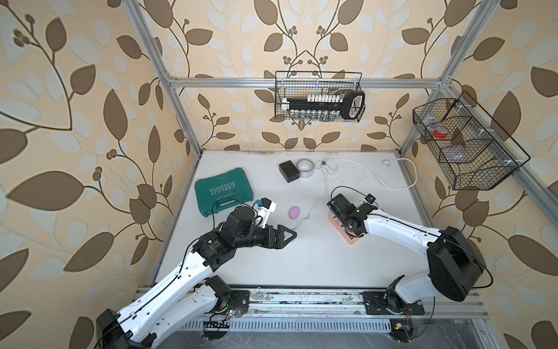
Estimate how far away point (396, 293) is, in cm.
64.2
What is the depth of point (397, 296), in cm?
64.2
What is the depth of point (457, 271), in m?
0.43
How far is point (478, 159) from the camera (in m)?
0.73
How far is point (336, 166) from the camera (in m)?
1.15
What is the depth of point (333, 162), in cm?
116.0
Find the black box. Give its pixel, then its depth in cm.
(291, 173), 107.9 cm
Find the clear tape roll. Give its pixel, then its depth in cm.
(306, 167), 114.8 cm
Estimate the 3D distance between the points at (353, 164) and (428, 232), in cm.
70.7
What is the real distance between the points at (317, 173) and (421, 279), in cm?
67.0
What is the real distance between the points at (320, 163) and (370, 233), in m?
0.59
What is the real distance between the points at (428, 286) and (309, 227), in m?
0.49
